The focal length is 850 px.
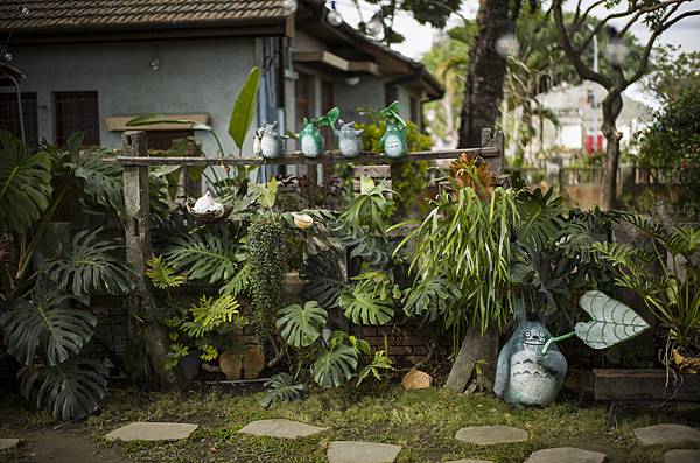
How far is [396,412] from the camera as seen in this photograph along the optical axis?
539 centimetres

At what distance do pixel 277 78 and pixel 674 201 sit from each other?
6.84 metres

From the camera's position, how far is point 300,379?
5.96 meters

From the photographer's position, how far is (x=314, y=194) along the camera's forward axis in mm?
9109

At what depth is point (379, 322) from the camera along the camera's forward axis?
5.65 m

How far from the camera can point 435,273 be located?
18.3 feet

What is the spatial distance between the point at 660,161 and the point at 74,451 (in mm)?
12862

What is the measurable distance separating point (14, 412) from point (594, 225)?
162 inches

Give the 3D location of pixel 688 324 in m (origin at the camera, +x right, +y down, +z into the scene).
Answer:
(2.05, 0.56, 5.14)

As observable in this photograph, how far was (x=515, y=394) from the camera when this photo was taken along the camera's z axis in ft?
18.0

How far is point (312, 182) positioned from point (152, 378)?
383 centimetres

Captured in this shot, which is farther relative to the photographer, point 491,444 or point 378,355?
point 378,355

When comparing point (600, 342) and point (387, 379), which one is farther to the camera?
point (387, 379)

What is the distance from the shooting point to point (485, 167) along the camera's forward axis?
222 inches

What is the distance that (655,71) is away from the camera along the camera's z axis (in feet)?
62.6

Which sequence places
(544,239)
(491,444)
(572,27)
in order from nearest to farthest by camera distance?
1. (491,444)
2. (544,239)
3. (572,27)

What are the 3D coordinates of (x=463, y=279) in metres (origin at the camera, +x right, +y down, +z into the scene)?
(0.72, 0.30, 5.42)

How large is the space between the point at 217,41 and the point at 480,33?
12.5 feet

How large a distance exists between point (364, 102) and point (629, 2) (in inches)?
191

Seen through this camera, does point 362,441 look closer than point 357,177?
Yes

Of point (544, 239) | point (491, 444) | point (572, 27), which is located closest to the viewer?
point (491, 444)

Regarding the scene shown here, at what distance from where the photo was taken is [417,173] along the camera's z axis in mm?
14164

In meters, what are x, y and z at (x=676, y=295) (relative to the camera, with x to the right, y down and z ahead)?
(2.01, 0.39, 5.23)
